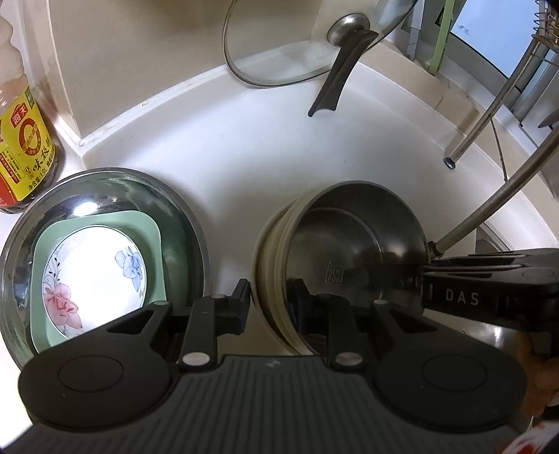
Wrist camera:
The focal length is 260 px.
Please report the distance between the lens and the spot at (x=384, y=77). (Unit: millimetres) Leave out the unit. 419
What's the depth of the spot at (x=154, y=102) in this frame (millimetres)? Leave out the unit. 244
Is the spot at (x=124, y=225) nearer the camera than the spot at (x=287, y=296), or is it the reverse? spot at (x=287, y=296)
Which sits in front relative to the camera, the spot at (x=362, y=192) or the spot at (x=135, y=57)? spot at (x=362, y=192)
Calculate the distance from the spot at (x=362, y=192) to the spot at (x=124, y=225). (Unit: millimetres) Leave out the unit. 196
